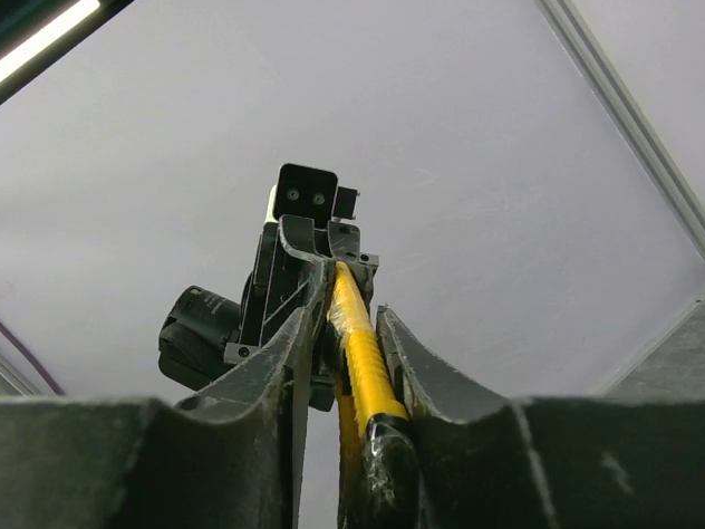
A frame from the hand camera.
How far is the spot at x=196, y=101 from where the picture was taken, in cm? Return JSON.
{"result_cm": 64.6}

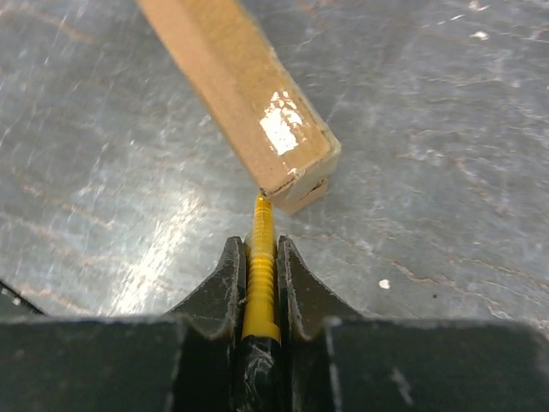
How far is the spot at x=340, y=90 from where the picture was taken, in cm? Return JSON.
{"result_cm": 27.9}

